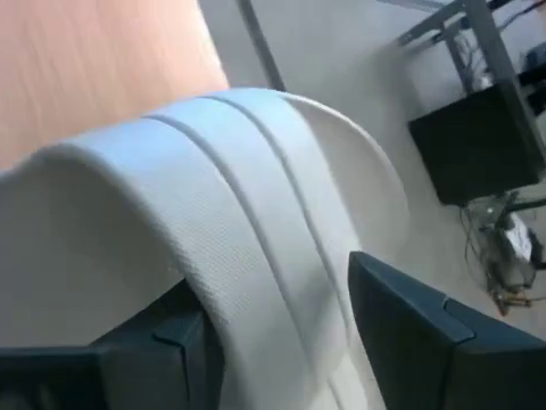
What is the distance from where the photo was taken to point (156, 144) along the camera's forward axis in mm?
85

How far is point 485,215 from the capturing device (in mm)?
3363

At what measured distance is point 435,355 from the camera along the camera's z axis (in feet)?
0.22

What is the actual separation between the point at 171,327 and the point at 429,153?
3.13 metres

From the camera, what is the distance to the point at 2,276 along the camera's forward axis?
0.12 metres

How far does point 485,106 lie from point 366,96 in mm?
860

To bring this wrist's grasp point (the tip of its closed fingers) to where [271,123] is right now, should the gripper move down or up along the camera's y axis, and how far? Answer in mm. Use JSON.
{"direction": "up", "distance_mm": 41}

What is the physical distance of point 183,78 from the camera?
21.7 cm

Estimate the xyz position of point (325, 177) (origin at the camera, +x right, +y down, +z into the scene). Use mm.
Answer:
(16, -9, 115)

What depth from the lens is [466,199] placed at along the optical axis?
2.85m

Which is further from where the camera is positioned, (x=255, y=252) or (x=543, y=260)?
(x=543, y=260)

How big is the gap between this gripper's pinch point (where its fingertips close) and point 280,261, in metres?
0.02

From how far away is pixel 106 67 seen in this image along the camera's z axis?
0.615 feet

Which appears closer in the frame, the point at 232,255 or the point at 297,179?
the point at 232,255

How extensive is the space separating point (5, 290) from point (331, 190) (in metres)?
0.12

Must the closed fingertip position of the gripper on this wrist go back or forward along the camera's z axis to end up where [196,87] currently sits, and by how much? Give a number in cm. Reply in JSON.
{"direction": "forward", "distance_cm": 11.1}

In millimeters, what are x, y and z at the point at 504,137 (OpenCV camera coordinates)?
(1594, -466, 2573)

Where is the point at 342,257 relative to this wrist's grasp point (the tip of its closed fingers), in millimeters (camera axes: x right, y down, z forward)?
(13, -3, 2)

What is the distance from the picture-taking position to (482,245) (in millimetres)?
3325

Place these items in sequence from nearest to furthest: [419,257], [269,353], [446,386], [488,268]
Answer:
[446,386] < [269,353] < [419,257] < [488,268]

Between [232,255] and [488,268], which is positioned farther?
[488,268]

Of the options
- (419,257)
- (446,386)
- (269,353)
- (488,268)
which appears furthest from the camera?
(488,268)

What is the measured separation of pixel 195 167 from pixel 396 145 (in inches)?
105.99

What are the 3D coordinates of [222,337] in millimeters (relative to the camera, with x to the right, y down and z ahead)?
(-10, 27, 76)

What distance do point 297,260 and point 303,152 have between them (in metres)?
0.03

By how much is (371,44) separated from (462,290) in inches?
77.75

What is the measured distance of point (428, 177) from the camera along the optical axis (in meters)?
2.94
